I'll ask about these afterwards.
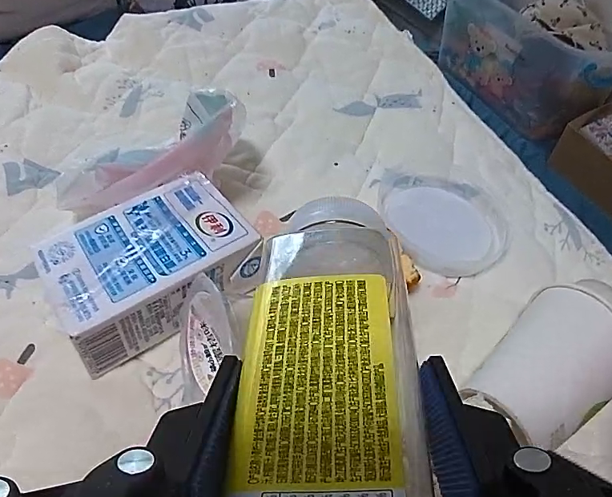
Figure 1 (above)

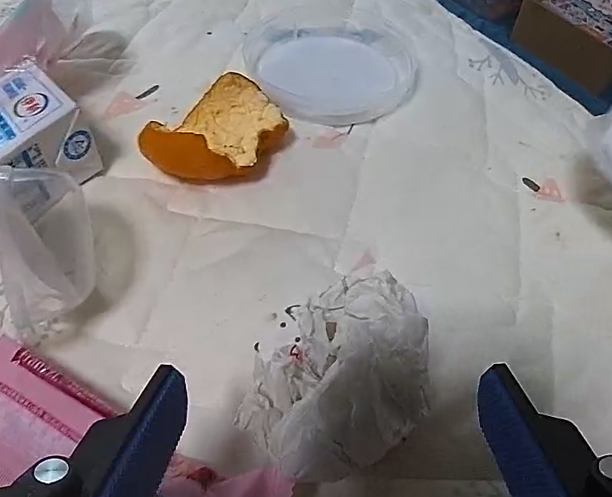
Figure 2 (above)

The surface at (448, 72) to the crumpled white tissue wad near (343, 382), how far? 213 mm
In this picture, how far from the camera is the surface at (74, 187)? 171 mm
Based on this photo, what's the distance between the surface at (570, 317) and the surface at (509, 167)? 82 mm
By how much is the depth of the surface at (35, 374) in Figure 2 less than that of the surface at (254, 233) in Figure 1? 98 mm
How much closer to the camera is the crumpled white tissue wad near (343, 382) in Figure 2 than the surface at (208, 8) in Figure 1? 358 mm
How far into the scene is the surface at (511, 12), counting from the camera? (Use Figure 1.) 866 mm
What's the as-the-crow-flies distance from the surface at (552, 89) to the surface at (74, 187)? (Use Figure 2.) 266 mm
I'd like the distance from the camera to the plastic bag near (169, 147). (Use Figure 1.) 251 mm
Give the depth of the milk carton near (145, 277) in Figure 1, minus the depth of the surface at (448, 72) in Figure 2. -49 mm
